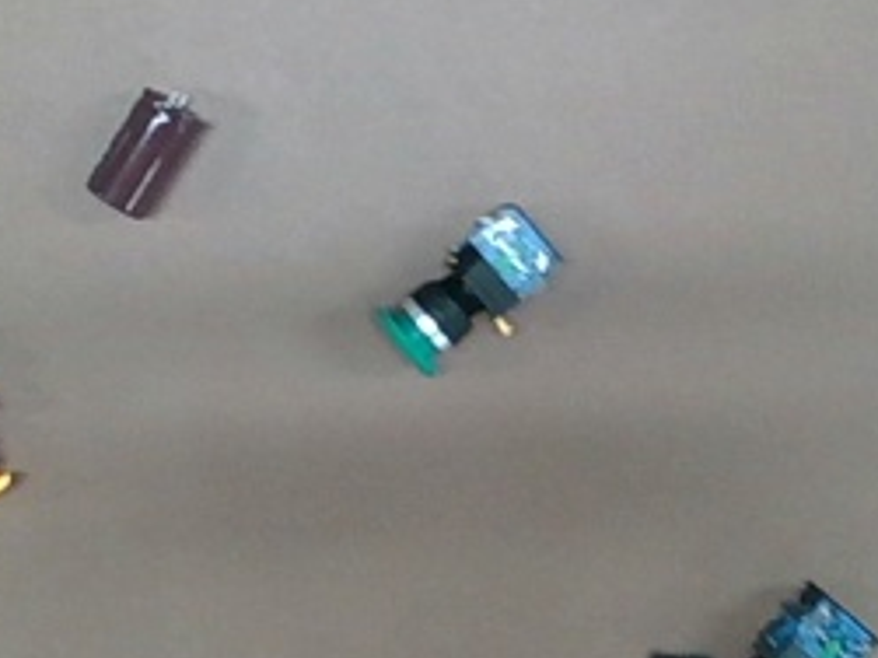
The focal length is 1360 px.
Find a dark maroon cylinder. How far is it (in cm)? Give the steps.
Position in the image: (155, 138)
Endpoints: (114, 208), (182, 94)
Size in pixels = sqrt((182 - 114)**2 + (208 - 94)**2) = 133 px
Actual size ~ 5.7 cm
Distance from the camera = focal length * actual size / size in pixels = 1360 * 5.7 / 133 = 58.3 cm
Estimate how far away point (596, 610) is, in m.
0.607
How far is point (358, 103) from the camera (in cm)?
59.9
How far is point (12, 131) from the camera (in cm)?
60.4
